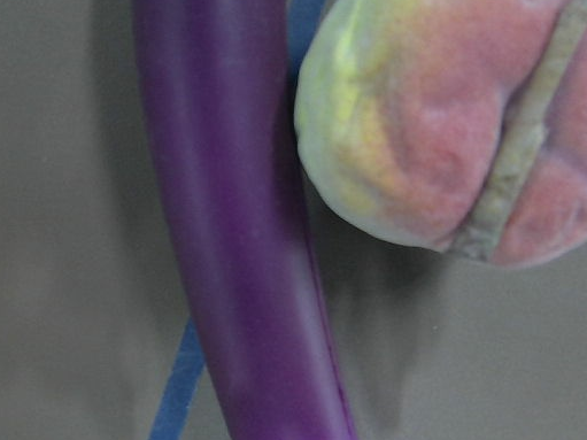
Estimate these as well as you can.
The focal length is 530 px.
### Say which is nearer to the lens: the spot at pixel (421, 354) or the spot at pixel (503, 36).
the spot at pixel (503, 36)

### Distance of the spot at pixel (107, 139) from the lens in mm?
approximately 163 mm

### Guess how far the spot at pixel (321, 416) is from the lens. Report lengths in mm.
approximately 141 mm

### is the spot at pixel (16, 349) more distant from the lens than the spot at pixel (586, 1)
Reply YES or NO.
YES

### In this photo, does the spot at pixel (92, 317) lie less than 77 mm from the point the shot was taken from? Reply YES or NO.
NO

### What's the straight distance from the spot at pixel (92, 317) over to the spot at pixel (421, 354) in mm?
approximately 108 mm

